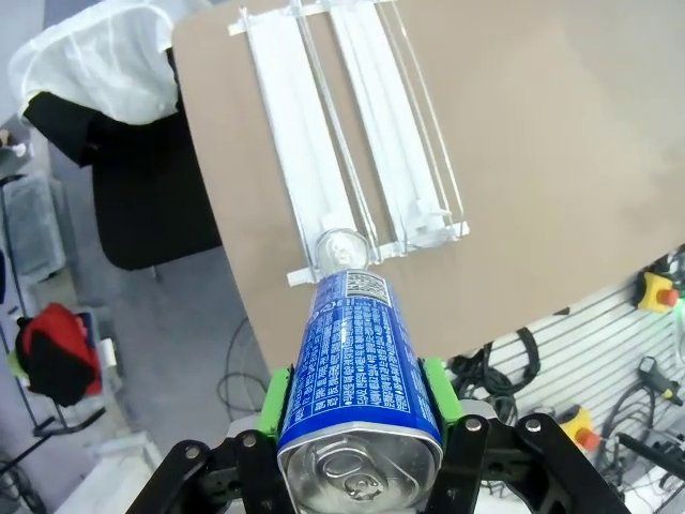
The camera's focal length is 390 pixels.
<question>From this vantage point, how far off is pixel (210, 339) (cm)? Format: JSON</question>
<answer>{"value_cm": 139}</answer>
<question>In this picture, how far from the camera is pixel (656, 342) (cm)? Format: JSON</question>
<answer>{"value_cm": 72}</answer>
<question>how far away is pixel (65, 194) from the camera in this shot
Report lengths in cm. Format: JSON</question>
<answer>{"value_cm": 127}</answer>
